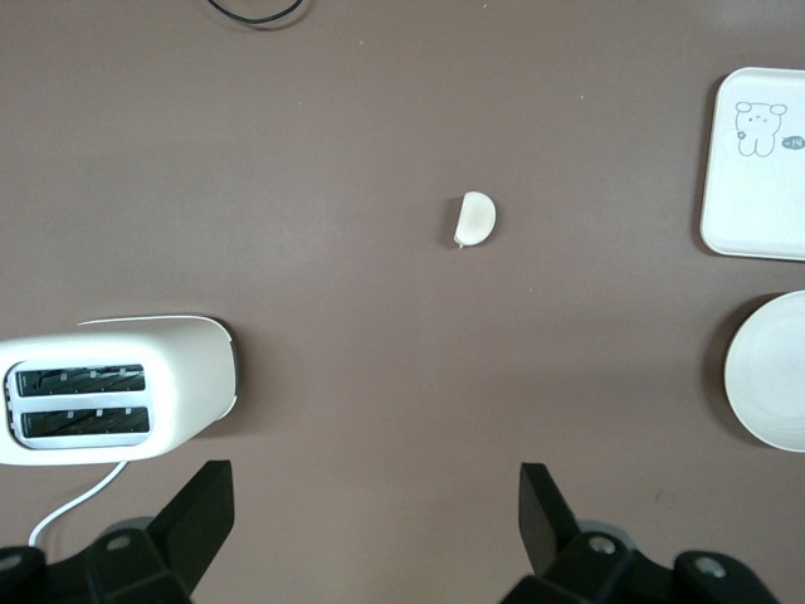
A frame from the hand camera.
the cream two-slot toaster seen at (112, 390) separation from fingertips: 0.436 meters
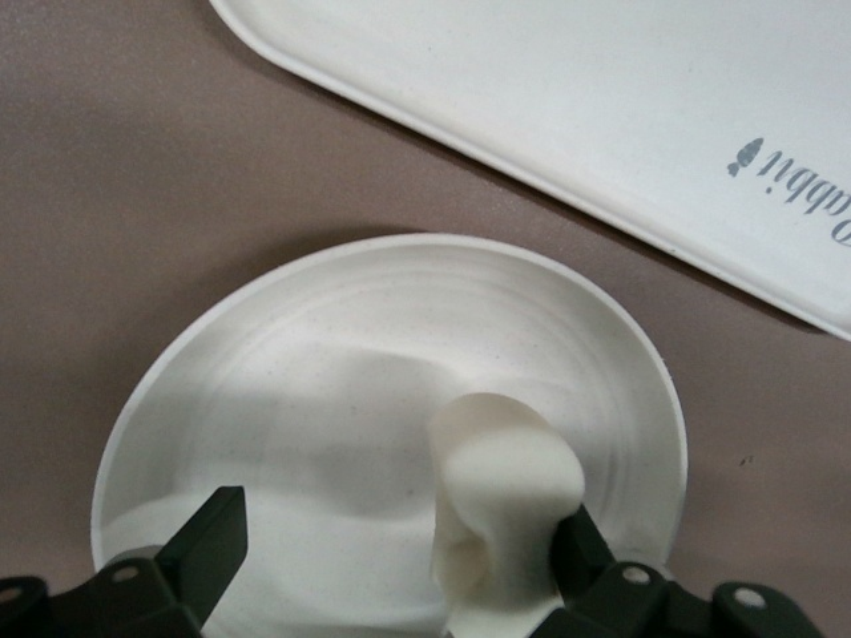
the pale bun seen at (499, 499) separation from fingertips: 0.046 meters
